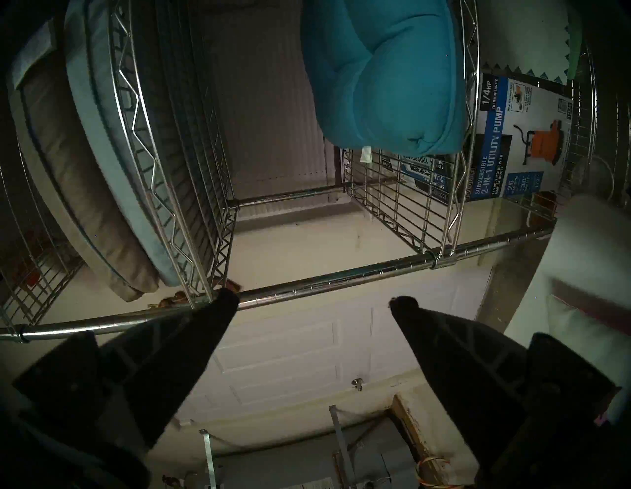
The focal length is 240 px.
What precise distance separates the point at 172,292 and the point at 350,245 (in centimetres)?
69.2

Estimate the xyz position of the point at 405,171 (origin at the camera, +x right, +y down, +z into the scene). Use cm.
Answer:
(17.4, -13.4, 44.3)

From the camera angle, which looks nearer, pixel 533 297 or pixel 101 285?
pixel 533 297

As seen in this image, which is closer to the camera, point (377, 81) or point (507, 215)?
point (377, 81)

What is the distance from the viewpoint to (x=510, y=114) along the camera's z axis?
0.317 metres

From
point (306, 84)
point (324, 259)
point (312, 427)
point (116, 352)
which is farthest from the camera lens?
point (312, 427)

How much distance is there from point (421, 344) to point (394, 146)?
252mm

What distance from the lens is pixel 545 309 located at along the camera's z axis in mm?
357

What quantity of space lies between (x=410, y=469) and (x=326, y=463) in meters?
0.522

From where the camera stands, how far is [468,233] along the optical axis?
41.92 inches

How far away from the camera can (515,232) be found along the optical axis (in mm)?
398

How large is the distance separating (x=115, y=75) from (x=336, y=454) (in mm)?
1971

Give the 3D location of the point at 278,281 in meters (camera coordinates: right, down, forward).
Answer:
(-0.139, 0.153, 0.933)

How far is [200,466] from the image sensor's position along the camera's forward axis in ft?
5.175

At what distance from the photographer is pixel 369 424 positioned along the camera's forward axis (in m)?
1.564

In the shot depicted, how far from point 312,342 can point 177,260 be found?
1050 mm

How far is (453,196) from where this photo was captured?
30.7cm

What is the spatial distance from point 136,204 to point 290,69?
641mm

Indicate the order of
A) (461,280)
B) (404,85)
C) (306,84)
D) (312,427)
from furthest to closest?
(312,427) → (461,280) → (306,84) → (404,85)

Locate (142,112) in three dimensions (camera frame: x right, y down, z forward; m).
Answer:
(-0.168, -0.127, 0.204)

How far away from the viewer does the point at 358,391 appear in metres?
1.470

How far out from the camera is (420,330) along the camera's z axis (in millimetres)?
90

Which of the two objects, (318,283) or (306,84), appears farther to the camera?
(306,84)
